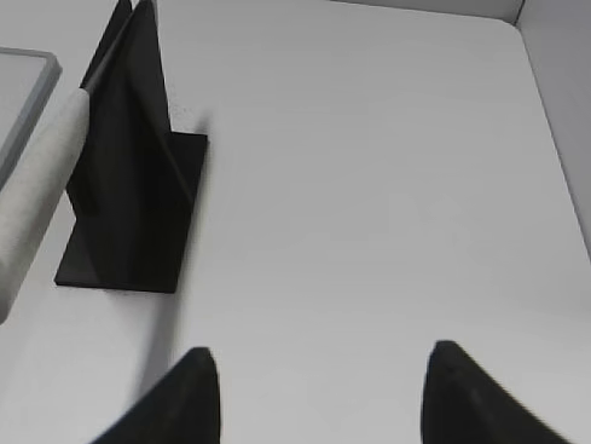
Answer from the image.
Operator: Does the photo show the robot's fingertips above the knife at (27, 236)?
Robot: no
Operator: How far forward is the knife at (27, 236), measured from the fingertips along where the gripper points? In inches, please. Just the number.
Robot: 5.2
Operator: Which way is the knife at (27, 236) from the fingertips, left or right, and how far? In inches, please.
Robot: left 4.7
